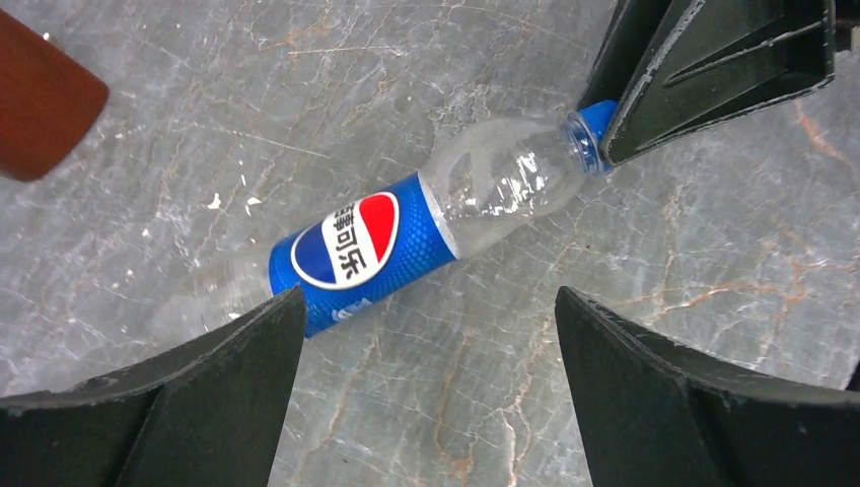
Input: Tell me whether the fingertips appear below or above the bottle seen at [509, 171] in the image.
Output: below
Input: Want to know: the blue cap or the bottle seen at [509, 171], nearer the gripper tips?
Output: the bottle
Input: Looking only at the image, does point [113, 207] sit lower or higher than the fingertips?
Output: higher
